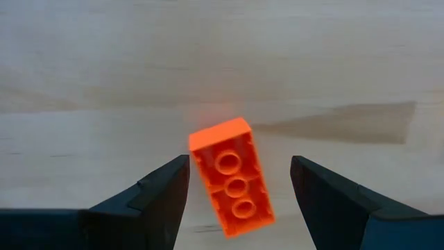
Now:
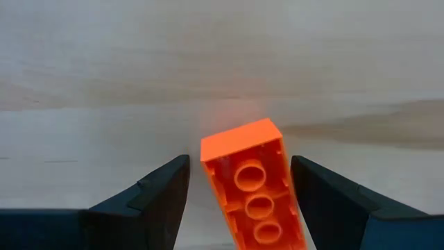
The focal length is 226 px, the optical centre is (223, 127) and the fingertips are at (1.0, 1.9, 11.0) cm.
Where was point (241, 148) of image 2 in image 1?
[221, 140]
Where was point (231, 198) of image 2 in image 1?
[214, 181]
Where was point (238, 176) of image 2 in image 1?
[219, 162]
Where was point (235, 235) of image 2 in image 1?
[218, 211]
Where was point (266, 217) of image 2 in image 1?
[241, 195]
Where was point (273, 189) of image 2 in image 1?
[247, 173]
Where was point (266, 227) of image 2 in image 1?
[242, 204]
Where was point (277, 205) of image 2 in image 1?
[251, 186]
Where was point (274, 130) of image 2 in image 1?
[245, 125]
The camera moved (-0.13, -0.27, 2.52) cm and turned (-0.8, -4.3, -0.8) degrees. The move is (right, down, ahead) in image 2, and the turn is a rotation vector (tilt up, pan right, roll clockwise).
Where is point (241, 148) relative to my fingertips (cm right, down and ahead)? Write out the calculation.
In image 1: (221, 140)
Lens distortion: small, but the parallax is too slight for a reliable depth
Estimated depth ≈ 8.6 cm
Right of the camera = (x − centre x) × depth / focal length = (241 − 223) × 8.6 / 226 = 0.7 cm
Down from the camera = (y − centre y) × depth / focal length = (148 − 127) × 8.6 / 226 = 0.8 cm
From the fingertips = (right, down, depth) − fingertips = (0.7, 0.8, 8.6) − (1.0, 1.9, 11.0) = (-0.3, -1.1, -2.4) cm
If I closed now, would that point be between the fingertips? no
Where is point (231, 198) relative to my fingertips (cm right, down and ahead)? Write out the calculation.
In image 1: (214, 181)
Lens distortion: small
Corrected for the turn = (214, 181) rotated by (0.8, 4.3, 0.8) degrees = (230, 178)
Parallax in y = 178 − 198 = -20 px
Pixels from centre = 178 − 127 = 51 px
Depth = (focal length × move down − pixels from centre × move ahead) / parallax = (226 × (-0.27) − 51 × 2.52) / (-20) = (-61.02 − 128.52) / (-20) = -189.54 / (-20) = 9.5 cm
Right of the camera = (x − centre x) × depth / focal length = (231 − 223) × 9.5 / 226 = 0.3 cm
Down from the camera = (y − centre y) × depth / focal length = (198 − 127) × 9.5 / 226 = 3.0 cm
From the fingertips = (right, down, depth) − fingertips = (0.3, 3.0, 9.5) − (1.0, 1.9, 11.0) = (-0.7, 1.1, -1.5) cm
If I closed now, would that point be between the fingertips? yes
